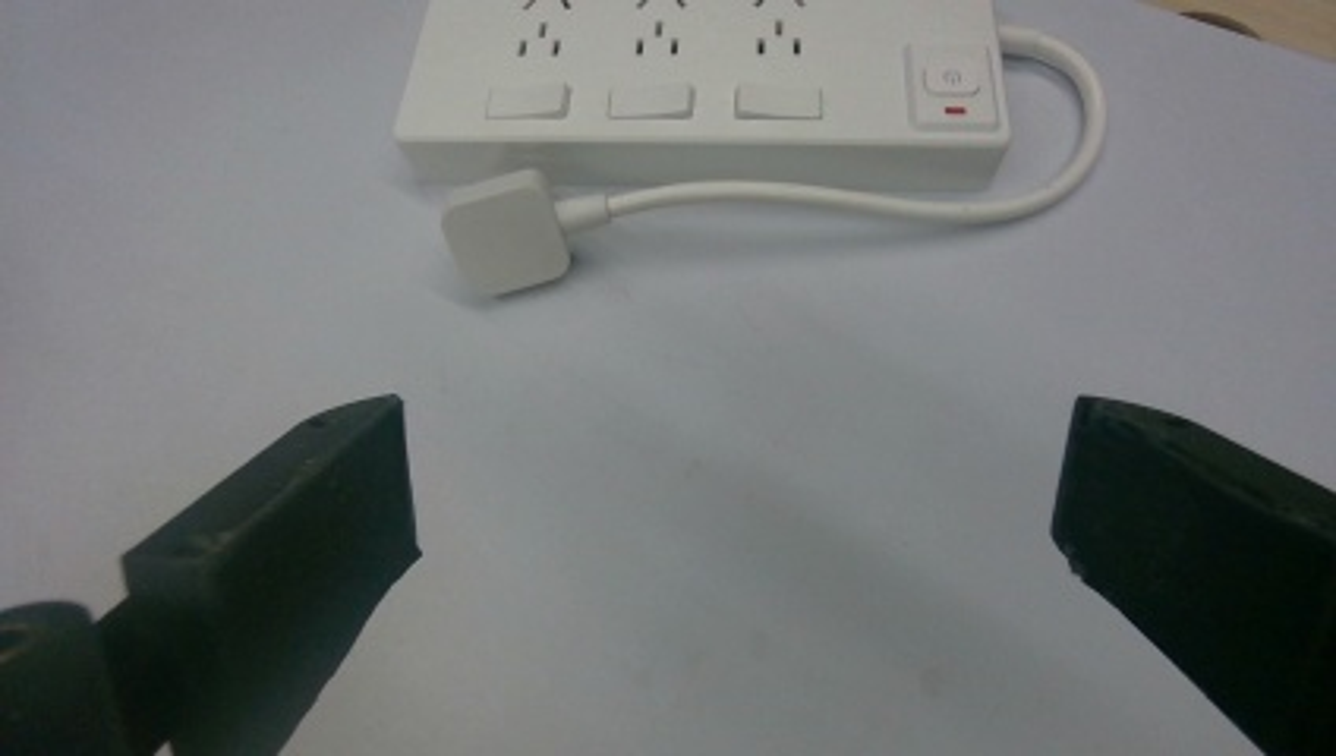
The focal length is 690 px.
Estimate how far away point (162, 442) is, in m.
0.232
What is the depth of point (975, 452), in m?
0.208
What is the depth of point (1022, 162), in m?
0.245
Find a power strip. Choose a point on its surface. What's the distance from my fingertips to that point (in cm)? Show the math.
Where the fingertips would meet: at (721, 417), depth ~ 11.2 cm
Power strip: at (606, 92), depth ~ 24.1 cm
Forward = object depth - fingertip depth = 24.1 - 11.2 = 12.9 cm
Right of the fingertips ~ -3.0 cm
Down from the fingertips ~ -10.7 cm
Distance = sqrt(forward**2 + right**2 + down**2) = sqrt(12.9**2 + (-3.0)**2 + (-10.7)**2) = 17.0 cm
